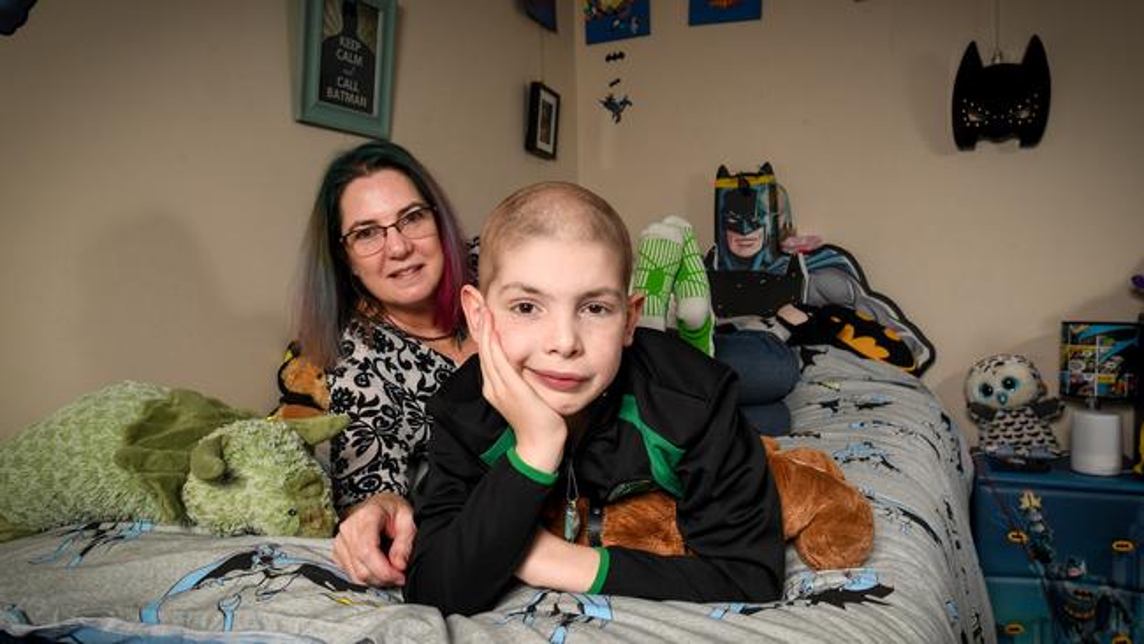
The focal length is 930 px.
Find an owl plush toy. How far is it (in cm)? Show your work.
Position in the image: (1012, 409)
Opposite edges: (984, 358), (1039, 460)
Size in pixels = sqrt((1039 - 984)^2 + (460 - 358)^2) = 116 px
True size: about 24.0 cm
Depth = focal length * true size / size in pixels = 930 * 24.0 / 116 = 192.4 cm
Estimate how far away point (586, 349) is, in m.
0.81
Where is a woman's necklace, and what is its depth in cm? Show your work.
Position in the image: (405, 329)
Opposite edges: (368, 312), (454, 336)
Size in pixels = sqrt((454 - 368)^2 + (336 - 312)^2) = 89 px
True size: about 12.5 cm
Depth = focal length * true size / size in pixels = 930 * 12.5 / 89 = 130.6 cm
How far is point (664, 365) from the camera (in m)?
0.91
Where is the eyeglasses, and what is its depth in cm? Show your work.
Position in the image: (377, 231)
Opposite edges: (345, 245), (435, 212)
Size in pixels = sqrt((435 - 345)^2 + (245 - 212)^2) = 96 px
True size: about 12.7 cm
Depth = focal length * true size / size in pixels = 930 * 12.7 / 96 = 123.0 cm
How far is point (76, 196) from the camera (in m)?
1.15
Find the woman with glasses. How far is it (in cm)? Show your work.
Position in the image: (382, 338)
Opposite edges: (375, 585), (382, 141)
Size in pixels = sqrt((382 - 375)^2 + (585 - 141)^2) = 444 px
True size: about 58.7 cm
Depth = focal length * true size / size in pixels = 930 * 58.7 / 444 = 123.0 cm
